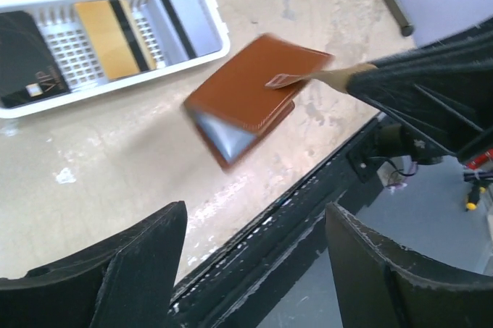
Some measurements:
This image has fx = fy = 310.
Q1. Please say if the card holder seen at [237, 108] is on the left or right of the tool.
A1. I'd say left.

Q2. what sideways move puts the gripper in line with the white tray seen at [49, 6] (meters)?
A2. Close to 0.216 m left.

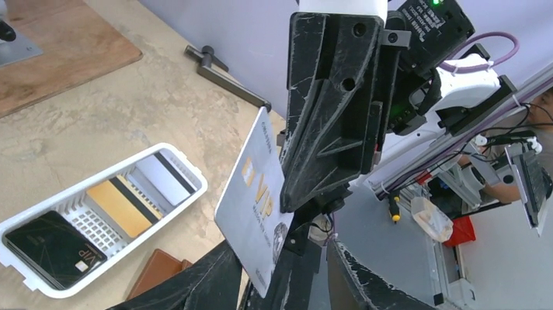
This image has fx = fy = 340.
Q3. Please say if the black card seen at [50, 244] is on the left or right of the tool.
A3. I'd say left.

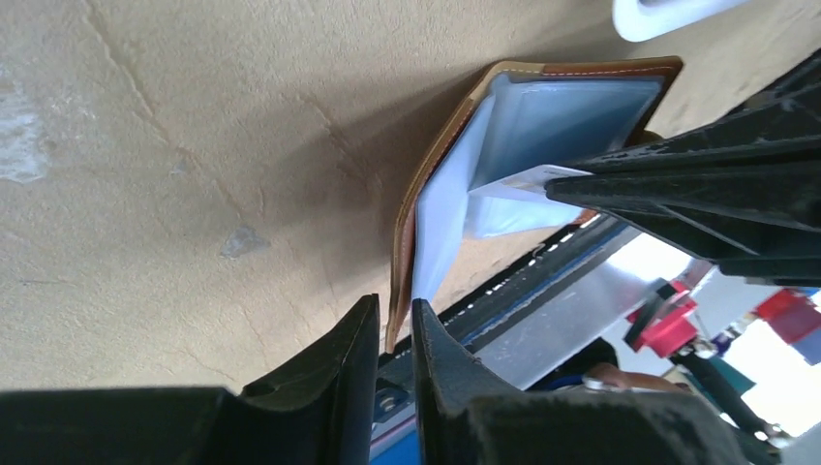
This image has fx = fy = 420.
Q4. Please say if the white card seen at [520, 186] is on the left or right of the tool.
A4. I'd say right.

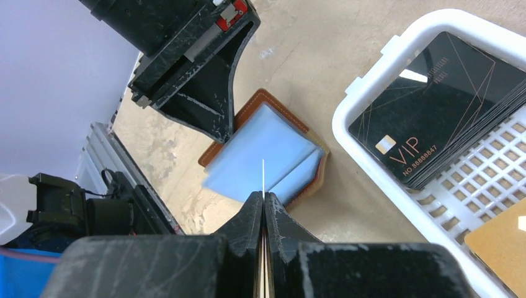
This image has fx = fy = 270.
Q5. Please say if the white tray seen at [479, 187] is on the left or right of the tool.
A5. I'd say right.

